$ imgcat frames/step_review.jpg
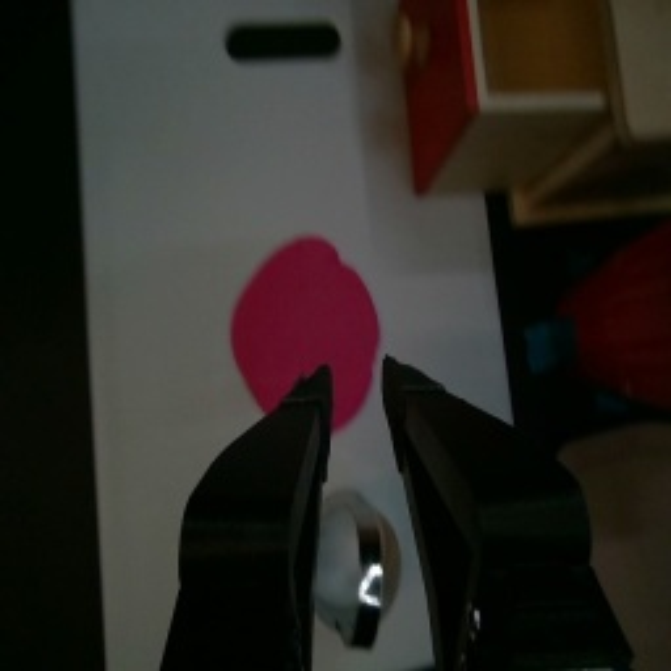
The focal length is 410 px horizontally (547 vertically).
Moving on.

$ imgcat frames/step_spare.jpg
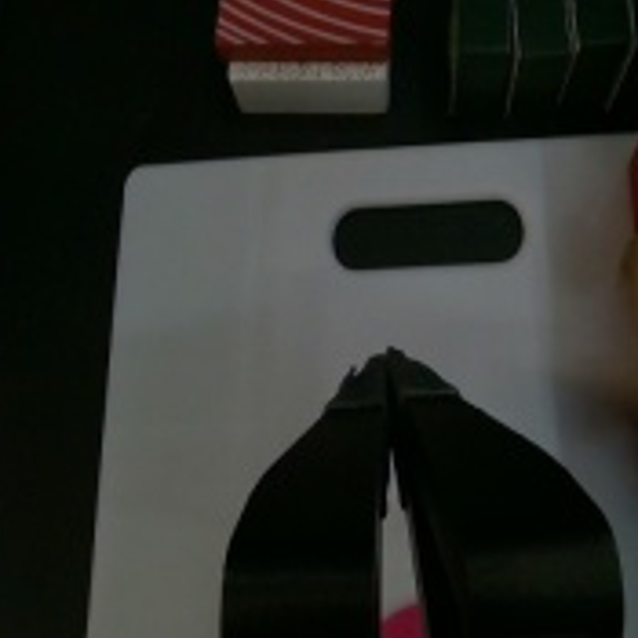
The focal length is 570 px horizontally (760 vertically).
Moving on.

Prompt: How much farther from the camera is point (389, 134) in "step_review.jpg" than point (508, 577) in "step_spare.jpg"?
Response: 0.237 m

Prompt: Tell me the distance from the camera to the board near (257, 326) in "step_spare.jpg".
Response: 0.257 m

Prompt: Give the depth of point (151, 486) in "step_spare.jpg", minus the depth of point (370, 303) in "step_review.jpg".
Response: -0.044 m

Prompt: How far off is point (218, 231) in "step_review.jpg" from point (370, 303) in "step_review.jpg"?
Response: 0.110 m

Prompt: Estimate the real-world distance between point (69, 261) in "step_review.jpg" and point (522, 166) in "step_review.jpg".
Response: 0.299 m

